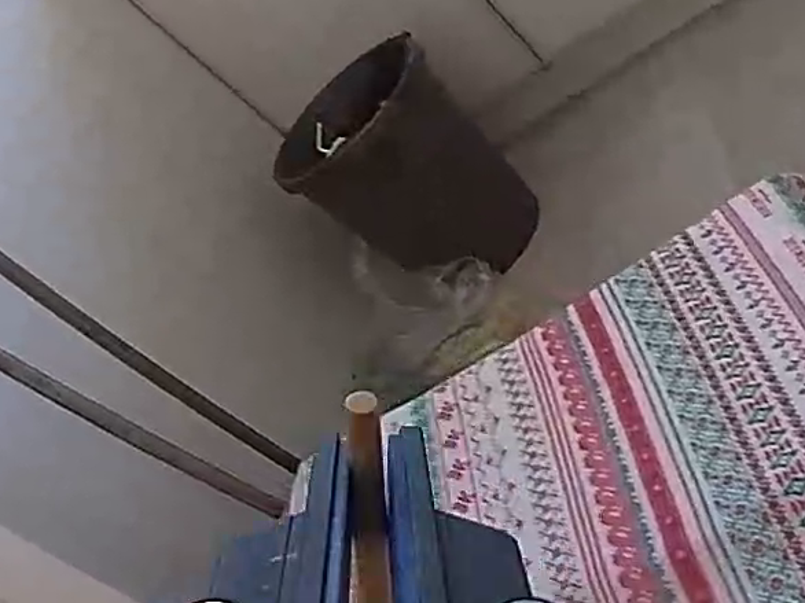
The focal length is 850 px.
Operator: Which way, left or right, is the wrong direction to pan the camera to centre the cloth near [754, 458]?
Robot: Left.
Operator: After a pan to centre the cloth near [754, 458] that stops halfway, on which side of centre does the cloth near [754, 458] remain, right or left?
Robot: Right.
